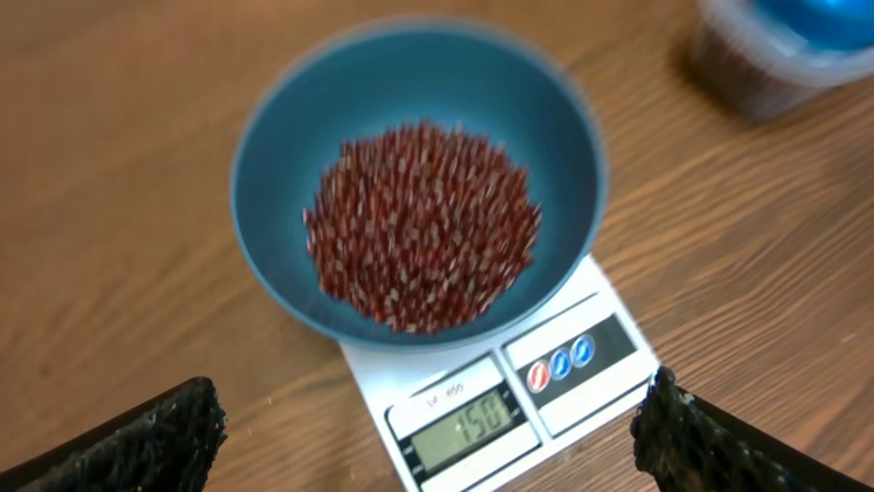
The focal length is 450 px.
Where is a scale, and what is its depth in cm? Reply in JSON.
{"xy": [481, 405], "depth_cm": 24.1}
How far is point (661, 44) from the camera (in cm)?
35.4
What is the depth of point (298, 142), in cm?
23.9
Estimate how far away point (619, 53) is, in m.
0.352
